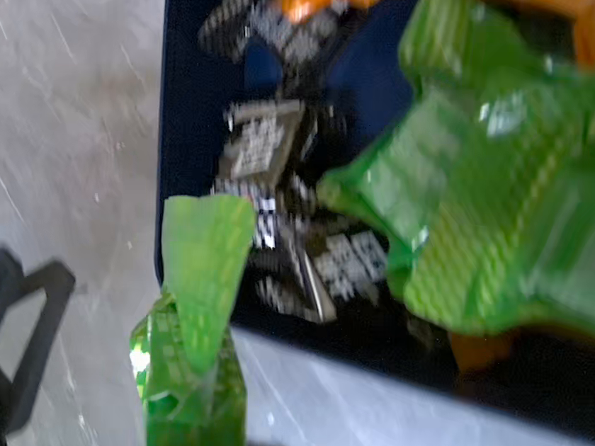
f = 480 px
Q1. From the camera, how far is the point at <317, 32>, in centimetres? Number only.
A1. 20.6

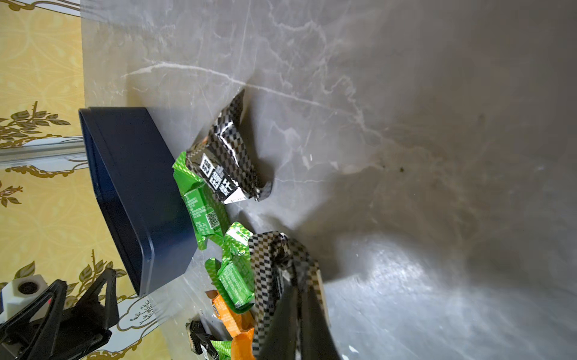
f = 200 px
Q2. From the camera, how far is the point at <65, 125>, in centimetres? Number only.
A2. 59.8

